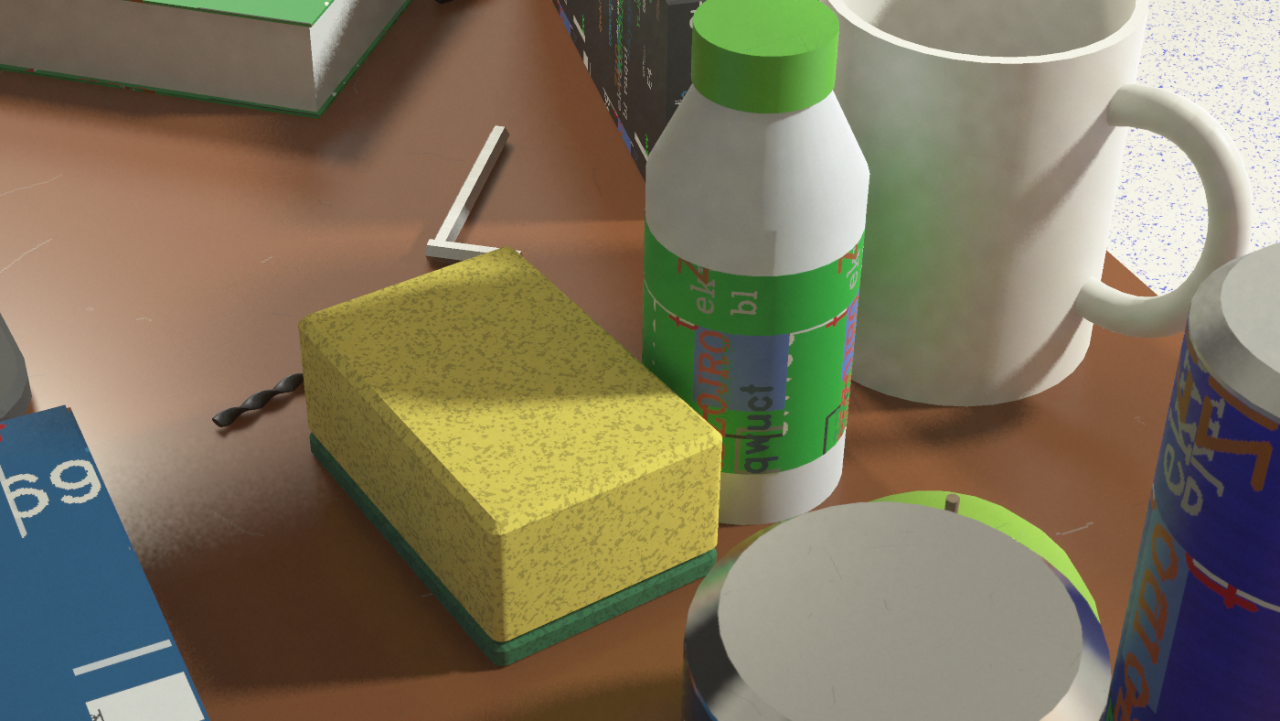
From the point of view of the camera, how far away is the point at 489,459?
43.2cm

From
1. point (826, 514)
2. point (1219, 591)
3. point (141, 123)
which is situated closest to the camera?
point (826, 514)

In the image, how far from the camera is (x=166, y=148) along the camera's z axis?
606 millimetres

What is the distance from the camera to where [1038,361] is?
51.1cm

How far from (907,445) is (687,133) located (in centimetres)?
11.0

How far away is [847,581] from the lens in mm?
264

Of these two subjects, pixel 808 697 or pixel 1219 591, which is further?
pixel 1219 591

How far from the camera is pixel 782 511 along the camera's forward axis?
0.476 m

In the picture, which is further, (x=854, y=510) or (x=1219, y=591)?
(x=1219, y=591)

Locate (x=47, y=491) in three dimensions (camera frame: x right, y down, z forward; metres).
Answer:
(-0.123, 0.027, 0.434)

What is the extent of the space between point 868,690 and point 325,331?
243 millimetres

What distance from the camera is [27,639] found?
0.400 meters

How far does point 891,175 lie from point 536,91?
7.22 inches

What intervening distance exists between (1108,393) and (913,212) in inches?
2.99

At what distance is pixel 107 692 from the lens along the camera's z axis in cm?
38.9

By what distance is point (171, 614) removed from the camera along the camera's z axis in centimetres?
45.0

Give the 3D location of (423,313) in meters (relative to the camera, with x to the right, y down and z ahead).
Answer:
(-0.049, -0.011, 0.473)
